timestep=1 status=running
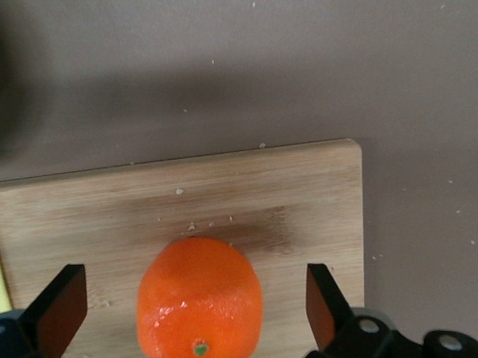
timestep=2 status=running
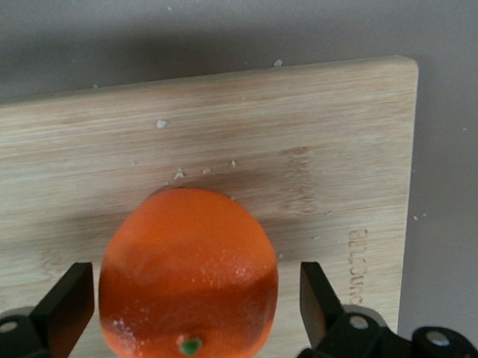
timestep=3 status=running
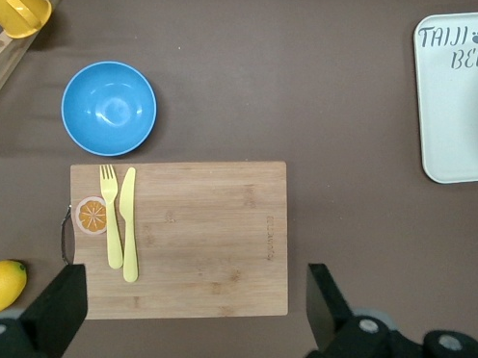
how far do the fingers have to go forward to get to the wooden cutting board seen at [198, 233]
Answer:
15.5 in.
